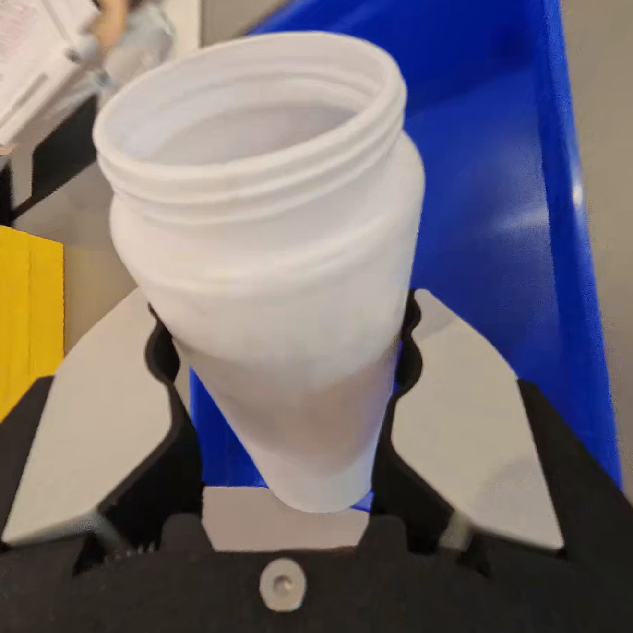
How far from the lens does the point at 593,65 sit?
0.228 meters

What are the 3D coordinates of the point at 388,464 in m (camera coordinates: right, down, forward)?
(0.013, 0.027, 0.072)

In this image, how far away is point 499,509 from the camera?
6.4cm

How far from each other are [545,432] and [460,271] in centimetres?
19.2

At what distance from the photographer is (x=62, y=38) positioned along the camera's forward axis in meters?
0.322

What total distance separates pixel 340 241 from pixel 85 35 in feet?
1.283

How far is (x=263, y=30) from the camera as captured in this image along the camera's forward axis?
0.233m

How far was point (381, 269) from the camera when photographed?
83 mm

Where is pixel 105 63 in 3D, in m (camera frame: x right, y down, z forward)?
(-0.312, -0.372, 0.548)

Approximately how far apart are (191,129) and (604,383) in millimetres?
146

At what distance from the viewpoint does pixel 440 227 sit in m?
0.266

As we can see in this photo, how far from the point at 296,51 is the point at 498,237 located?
193 millimetres

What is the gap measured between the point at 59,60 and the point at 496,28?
0.348 meters

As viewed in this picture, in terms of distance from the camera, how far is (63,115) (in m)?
0.639

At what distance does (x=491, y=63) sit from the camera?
0.255 meters

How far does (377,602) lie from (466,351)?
0.210 feet

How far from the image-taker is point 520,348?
235mm

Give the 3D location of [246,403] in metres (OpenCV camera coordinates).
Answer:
(-0.021, 0.025, 0.109)
